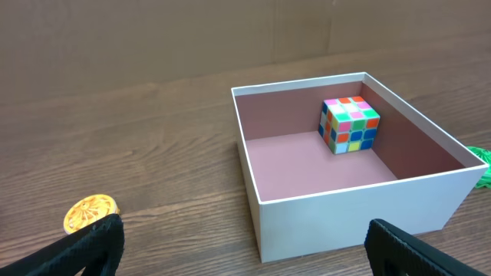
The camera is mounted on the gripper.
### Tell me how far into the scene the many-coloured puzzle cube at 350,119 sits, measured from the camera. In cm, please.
Roughly 31.6 cm.

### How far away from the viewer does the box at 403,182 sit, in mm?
Roughly 187 mm.

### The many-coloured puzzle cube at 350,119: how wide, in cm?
Roughly 8.1 cm.

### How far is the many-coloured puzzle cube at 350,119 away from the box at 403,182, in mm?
Roughly 142 mm.

